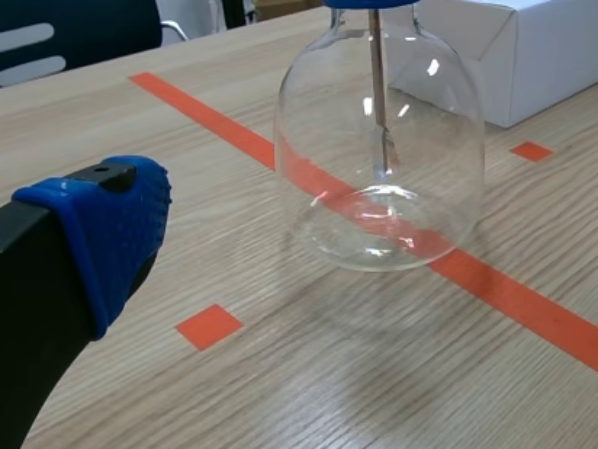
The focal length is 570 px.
the depth at the spot at (299, 372) in inches?
It's 8.3 inches away.

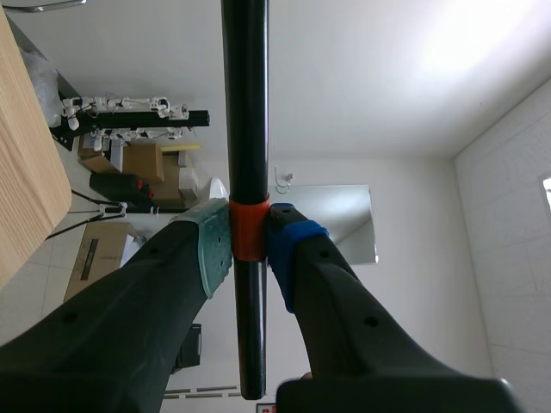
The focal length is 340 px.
the depth at the spot at (144, 177) in inches?
It's 85.9 inches away.

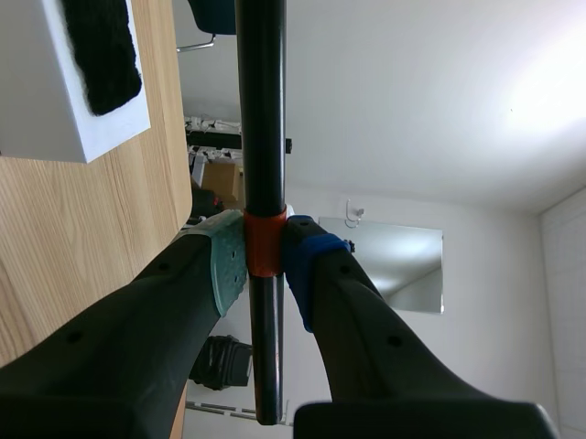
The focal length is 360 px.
the depth at the spot at (106, 58) in inches?
It's 11.4 inches away.

